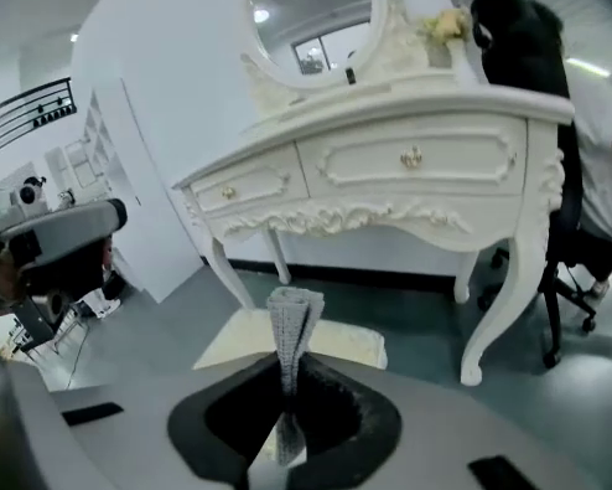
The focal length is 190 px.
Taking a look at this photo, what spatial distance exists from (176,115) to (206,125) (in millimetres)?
296

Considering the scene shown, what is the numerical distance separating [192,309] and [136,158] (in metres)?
1.30

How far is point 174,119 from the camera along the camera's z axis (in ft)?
3.03

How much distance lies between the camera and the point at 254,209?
47.5 cm

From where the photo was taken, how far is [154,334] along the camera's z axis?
102.3 cm

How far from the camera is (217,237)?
58.3 centimetres

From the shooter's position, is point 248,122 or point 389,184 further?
point 248,122

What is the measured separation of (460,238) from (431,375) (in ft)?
1.87

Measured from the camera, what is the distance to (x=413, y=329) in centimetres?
70.0

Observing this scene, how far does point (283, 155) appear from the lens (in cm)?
37.2

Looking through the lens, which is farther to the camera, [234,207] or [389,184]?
[234,207]

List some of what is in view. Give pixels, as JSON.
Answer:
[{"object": "grey knitted cloth", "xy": [295, 315]}, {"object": "black office chair", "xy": [570, 223]}]

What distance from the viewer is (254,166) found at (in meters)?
0.41

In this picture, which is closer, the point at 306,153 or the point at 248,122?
the point at 306,153

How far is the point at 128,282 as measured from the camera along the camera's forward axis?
1.72 meters

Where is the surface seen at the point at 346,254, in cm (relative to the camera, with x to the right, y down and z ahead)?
(20.9, 5.0, 95.9)

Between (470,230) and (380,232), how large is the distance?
559mm

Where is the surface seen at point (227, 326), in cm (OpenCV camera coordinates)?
(-18.3, 19.0, 39.0)
